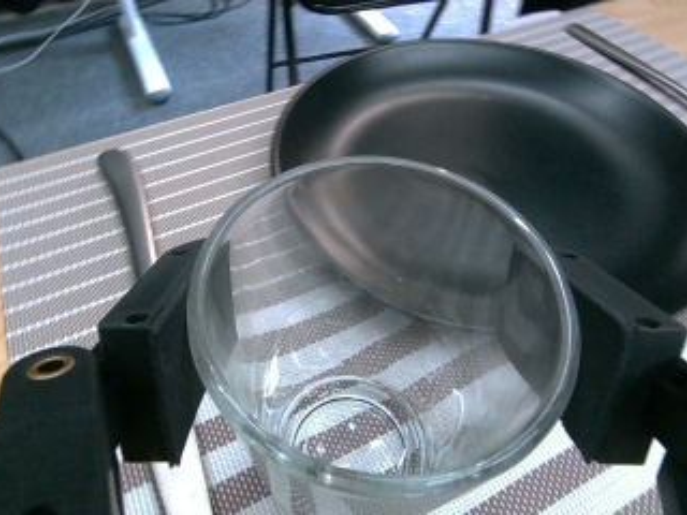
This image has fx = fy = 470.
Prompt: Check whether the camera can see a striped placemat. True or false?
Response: true

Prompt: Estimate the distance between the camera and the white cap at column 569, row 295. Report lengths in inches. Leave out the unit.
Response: no white cap visible

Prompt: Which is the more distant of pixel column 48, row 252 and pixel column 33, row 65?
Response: pixel column 33, row 65

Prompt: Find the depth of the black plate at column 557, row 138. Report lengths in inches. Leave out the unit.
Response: 10.3

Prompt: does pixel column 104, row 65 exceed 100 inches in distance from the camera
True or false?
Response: false

